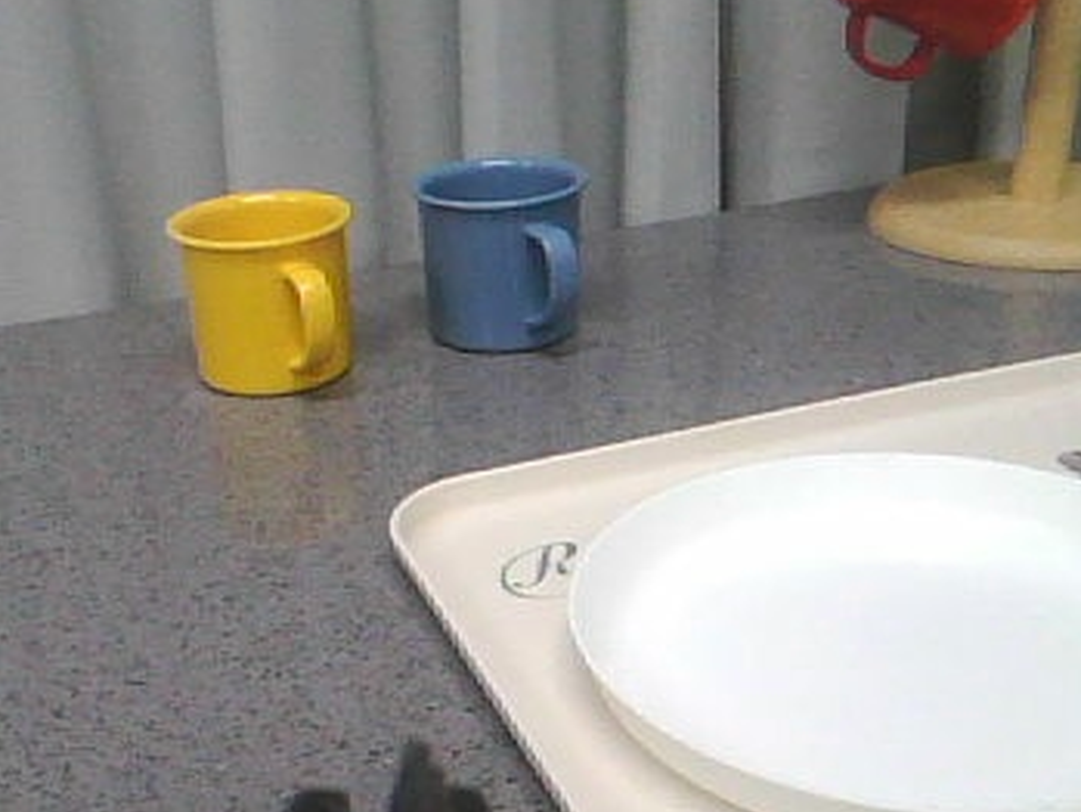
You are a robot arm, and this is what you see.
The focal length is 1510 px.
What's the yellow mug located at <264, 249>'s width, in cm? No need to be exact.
7cm
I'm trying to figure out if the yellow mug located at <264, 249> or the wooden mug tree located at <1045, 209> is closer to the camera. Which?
the yellow mug
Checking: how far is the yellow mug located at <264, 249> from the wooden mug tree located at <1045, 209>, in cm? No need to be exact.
40cm
